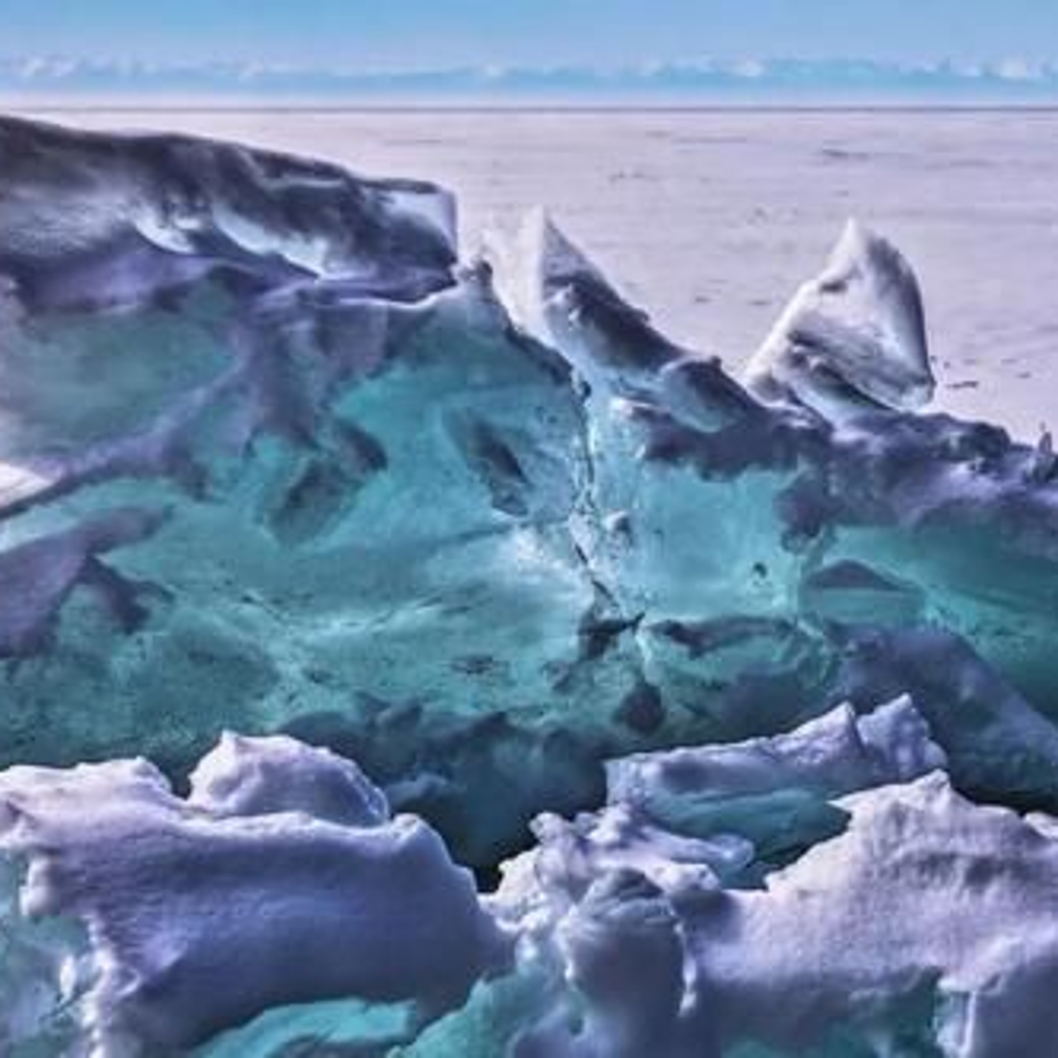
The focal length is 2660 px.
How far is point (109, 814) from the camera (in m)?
3.453
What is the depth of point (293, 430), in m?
4.130
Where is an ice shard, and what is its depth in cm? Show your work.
Location: (849, 335)
Edge pixels: (799, 401), (903, 258)
Apparent size = sqrt((903 - 799)**2 + (401 - 258)**2) = 177 px
Physical size ~ 32.0 cm
Depth = focal length * physical size / apparent size = 2660 * 32.0 / 177 = 480.9 cm
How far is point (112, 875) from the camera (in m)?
3.364
